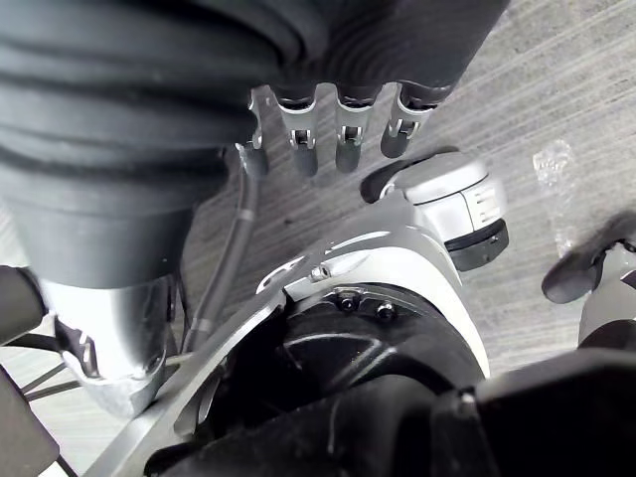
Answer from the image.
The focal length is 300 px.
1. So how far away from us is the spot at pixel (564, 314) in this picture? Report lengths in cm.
57.0
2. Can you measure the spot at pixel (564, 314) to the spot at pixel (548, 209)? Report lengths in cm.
21.3
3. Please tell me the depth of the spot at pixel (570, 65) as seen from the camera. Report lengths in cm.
45.1
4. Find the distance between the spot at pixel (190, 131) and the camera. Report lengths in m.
0.052
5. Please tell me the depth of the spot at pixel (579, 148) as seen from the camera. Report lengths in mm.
480
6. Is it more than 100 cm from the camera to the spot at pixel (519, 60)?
no
